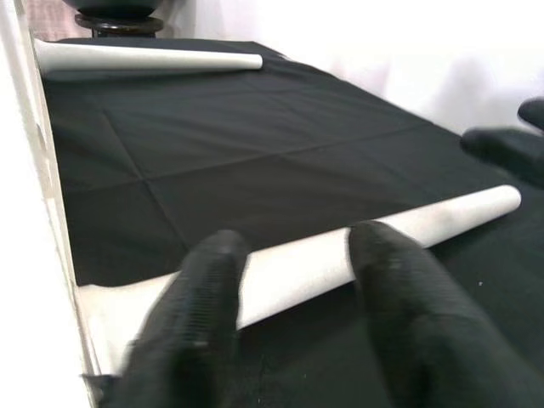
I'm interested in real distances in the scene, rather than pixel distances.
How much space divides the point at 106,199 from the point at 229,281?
29.3 cm

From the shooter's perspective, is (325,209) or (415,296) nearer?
(415,296)

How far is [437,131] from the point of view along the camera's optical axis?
630 millimetres

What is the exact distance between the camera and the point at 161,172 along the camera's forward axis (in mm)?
385

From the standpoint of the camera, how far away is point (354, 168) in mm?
462

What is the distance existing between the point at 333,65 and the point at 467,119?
1.204 feet

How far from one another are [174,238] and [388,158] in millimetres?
342

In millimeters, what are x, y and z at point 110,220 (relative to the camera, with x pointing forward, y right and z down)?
(302, -141, 16)

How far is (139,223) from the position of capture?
0.306m

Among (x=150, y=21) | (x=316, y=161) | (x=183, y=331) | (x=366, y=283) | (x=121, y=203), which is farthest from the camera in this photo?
(x=150, y=21)

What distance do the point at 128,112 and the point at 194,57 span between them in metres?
0.257

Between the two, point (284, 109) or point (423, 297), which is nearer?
point (423, 297)

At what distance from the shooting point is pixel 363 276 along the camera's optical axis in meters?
0.084

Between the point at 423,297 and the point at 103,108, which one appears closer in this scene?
the point at 423,297

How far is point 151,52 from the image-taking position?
0.636 metres

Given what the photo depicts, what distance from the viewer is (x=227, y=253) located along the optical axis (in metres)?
0.083

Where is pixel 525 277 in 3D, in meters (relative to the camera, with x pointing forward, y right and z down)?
(0.322, 0.239, 0.071)

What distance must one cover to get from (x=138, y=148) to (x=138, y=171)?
0.056 m

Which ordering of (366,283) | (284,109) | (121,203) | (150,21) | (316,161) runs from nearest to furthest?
(366,283)
(121,203)
(316,161)
(284,109)
(150,21)

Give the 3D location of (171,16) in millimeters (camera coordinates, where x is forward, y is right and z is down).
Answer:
(1170, -344, -633)

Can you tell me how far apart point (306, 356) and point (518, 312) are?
0.653ft

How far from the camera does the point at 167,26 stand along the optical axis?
1189 millimetres

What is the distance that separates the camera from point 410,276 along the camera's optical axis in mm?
69
